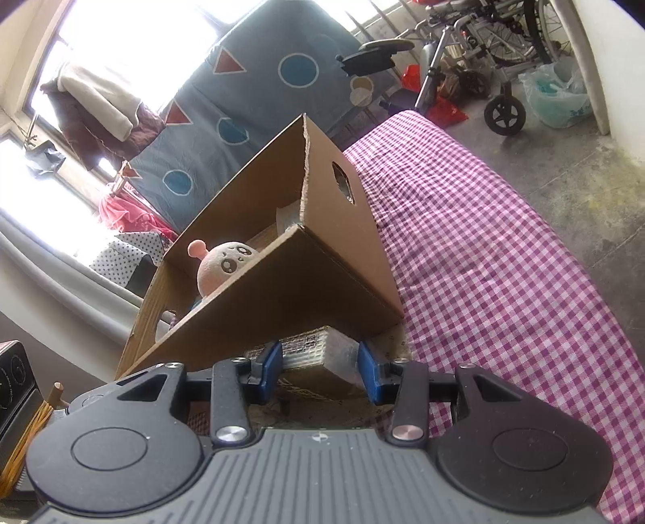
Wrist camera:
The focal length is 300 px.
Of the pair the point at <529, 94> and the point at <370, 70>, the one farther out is the point at <370, 70>.
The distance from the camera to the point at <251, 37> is 1165mm.
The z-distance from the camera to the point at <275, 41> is 1194mm.
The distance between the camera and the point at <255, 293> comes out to 195mm.
